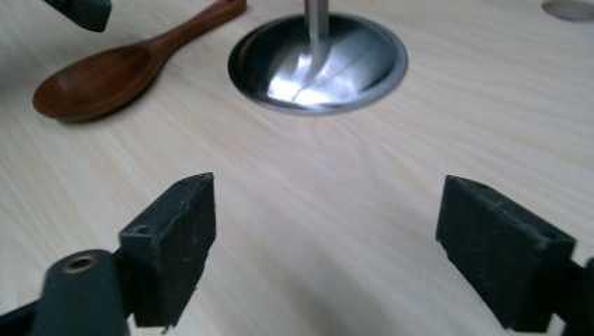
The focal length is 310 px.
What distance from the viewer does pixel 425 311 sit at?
131mm

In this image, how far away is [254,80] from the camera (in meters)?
0.235

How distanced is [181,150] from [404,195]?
5.54 inches

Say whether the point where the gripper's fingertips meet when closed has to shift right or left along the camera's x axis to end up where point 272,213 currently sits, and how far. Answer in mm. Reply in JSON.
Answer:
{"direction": "left", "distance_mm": 22}

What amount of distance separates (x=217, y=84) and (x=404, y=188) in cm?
16.1

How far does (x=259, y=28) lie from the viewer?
281mm

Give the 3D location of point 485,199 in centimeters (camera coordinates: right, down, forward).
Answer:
(4.8, 0.8, 7.7)

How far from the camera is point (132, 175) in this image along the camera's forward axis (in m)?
0.188

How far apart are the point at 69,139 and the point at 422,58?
27.4cm

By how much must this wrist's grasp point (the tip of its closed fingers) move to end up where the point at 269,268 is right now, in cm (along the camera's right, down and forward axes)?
(-2.2, 4.2, 3.5)

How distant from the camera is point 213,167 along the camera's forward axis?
0.188 meters

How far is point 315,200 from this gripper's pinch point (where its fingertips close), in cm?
5.8

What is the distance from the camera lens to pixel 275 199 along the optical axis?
0.562ft

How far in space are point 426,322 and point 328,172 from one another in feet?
0.294

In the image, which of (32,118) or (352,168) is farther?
(32,118)

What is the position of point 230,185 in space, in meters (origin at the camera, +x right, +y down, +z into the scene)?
(-0.039, 0.010, 0.179)

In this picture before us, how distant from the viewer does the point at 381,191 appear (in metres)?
0.171

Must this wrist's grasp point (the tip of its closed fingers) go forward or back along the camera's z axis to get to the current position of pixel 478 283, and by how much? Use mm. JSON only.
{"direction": "back", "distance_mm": 33}

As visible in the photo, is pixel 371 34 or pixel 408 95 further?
pixel 371 34

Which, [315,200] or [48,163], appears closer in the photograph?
[315,200]

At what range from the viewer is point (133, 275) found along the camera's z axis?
6.3 centimetres

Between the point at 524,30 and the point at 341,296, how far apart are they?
28.5 cm

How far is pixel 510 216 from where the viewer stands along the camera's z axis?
70mm

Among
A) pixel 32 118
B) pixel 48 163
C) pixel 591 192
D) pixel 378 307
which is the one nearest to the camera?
pixel 378 307

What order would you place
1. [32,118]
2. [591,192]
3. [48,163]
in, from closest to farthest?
[591,192] → [48,163] → [32,118]

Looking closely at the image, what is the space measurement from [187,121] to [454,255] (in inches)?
7.39

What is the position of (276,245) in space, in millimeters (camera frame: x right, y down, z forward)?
(-10, 39, 154)
